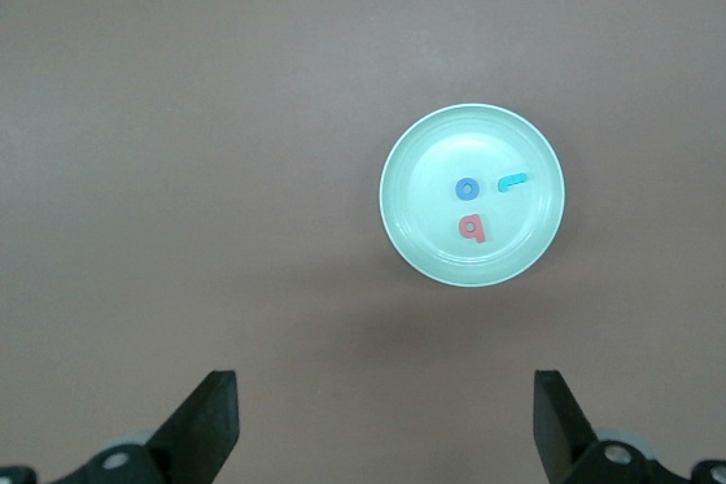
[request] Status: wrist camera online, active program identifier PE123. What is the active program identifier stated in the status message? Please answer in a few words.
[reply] The identifier is PE123
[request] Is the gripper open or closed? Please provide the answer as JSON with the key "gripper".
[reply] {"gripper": "open"}
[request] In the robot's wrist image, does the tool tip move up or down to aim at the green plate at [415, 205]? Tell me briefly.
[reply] Up in the wrist-cam view.
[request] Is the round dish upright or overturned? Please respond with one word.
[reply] Upright
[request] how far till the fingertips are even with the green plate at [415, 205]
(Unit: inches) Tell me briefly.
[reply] The green plate at [415, 205]: 15.6 in.
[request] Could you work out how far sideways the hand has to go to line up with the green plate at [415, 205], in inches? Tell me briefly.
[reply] 0.2 in right, more or less.
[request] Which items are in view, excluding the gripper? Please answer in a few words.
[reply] A plate and three small letter-shaped pieces
